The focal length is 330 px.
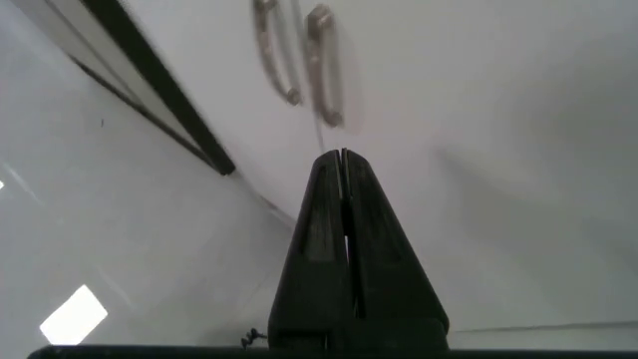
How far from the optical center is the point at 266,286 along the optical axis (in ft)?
2.871

